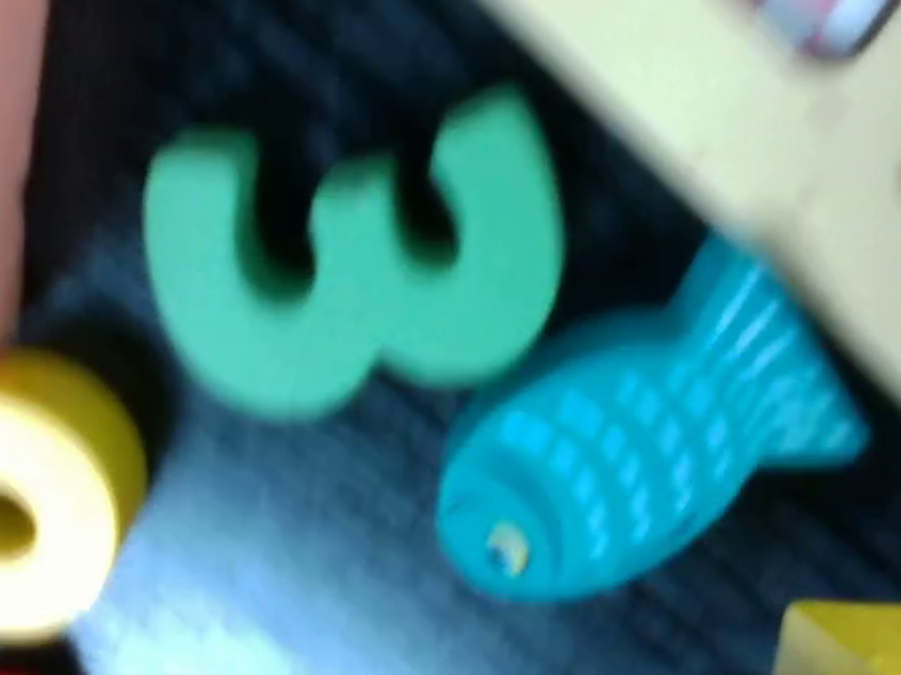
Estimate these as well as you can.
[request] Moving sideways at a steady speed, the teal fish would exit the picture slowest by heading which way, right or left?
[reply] Left.
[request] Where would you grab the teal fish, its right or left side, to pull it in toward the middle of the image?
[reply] Left.
